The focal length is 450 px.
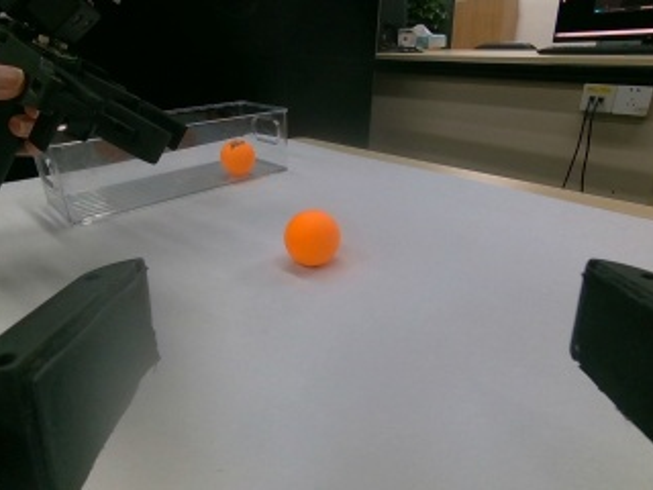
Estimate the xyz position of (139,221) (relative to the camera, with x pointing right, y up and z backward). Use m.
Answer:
(-0.168, 0.021, -0.397)

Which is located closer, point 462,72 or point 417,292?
point 417,292

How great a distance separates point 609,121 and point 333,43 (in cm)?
89.1

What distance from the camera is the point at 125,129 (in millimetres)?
260

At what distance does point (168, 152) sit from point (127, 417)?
0.959 ft

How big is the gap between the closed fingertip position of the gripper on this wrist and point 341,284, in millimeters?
181

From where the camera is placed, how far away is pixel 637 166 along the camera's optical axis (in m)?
1.319

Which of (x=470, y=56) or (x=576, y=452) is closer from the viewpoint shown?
(x=576, y=452)

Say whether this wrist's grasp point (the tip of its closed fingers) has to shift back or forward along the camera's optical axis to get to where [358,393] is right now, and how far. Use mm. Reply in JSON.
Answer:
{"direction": "forward", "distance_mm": 91}

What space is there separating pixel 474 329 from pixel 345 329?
0.070 metres

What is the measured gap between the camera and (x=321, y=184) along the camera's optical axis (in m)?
0.487

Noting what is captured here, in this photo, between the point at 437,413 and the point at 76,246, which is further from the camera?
the point at 76,246

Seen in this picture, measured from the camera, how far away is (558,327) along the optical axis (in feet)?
0.802

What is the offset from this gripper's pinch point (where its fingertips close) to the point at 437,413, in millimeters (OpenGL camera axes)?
(40, -66, -78)

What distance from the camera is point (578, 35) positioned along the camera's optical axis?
1496 millimetres

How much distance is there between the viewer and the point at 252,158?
498 millimetres

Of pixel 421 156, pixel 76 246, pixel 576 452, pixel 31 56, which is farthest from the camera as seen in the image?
pixel 421 156

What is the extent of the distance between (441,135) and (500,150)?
243 millimetres

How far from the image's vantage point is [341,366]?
0.721 feet

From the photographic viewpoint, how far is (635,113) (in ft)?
4.097

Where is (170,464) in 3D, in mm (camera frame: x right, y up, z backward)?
(-61, -85, -171)

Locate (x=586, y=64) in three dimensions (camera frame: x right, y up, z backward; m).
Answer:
(0.768, 0.533, -1.307)

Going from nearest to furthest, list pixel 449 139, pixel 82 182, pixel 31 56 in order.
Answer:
1. pixel 31 56
2. pixel 82 182
3. pixel 449 139

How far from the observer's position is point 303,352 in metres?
0.230

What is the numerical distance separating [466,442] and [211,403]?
110 mm

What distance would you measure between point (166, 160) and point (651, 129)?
139.5 centimetres

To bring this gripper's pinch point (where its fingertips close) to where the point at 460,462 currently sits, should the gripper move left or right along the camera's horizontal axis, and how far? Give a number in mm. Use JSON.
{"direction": "right", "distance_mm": 43}
